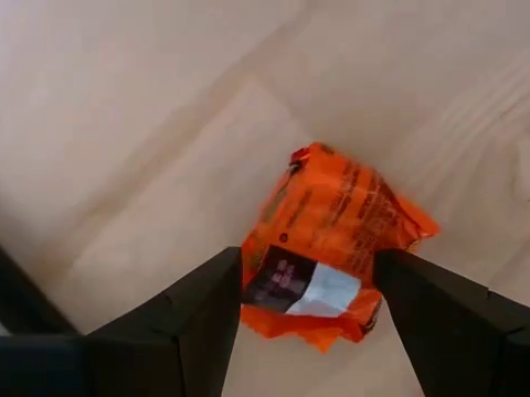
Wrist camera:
In the wrist camera image, what side-to-side and up-down translation aligns the tool tip with the orange candy? Use a full sentence. Answer: Aligning the claw with the orange candy in the gripper's own frame takes 5 mm to the right and 12 mm up.
